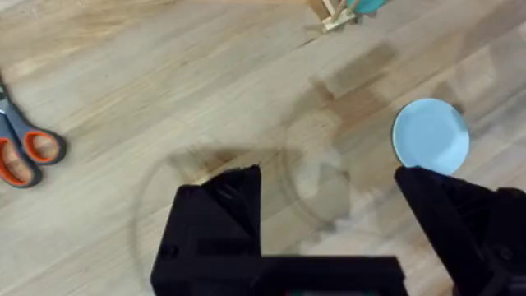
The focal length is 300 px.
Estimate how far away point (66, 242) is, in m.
0.367
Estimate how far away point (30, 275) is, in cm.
36.0
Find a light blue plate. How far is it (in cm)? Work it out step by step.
Position in the image: (430, 128)
Opposite edges: (393, 127), (468, 142)
Size in the image = √((468 − 393)² + (142 − 127)²) = 76 px
Physical size ≈ 11.4 cm
Distance = focal length × physical size ÷ size in the image = 300 × 11.4 ÷ 76 = 45.0 cm
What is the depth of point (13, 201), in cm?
36.6
